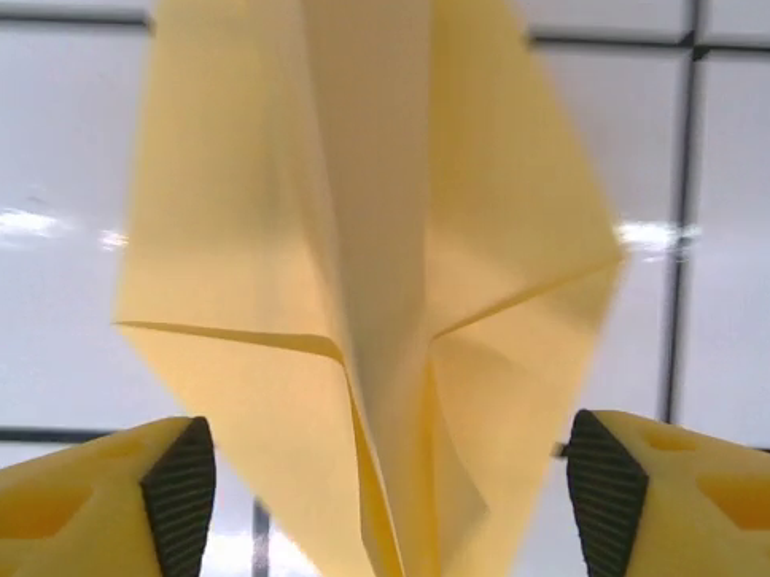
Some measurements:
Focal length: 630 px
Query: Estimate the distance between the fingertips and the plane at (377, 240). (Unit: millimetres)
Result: 60 mm
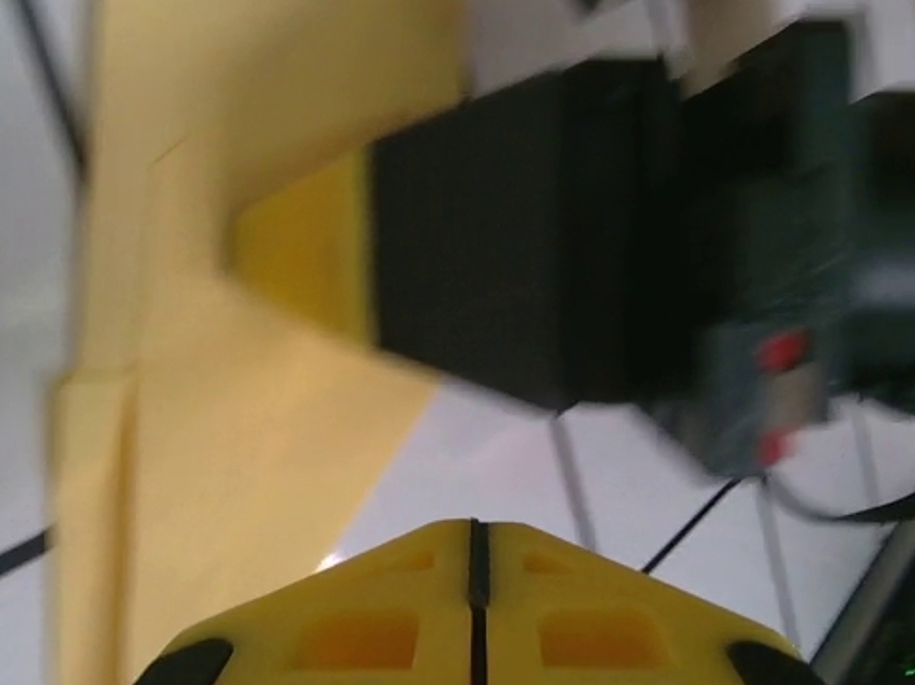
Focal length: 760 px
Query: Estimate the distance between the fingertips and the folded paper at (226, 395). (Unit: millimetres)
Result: 78 mm
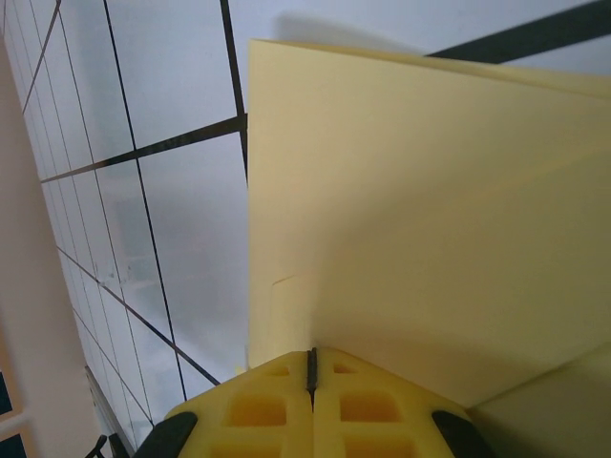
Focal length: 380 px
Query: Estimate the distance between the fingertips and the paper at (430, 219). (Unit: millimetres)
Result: 51 mm
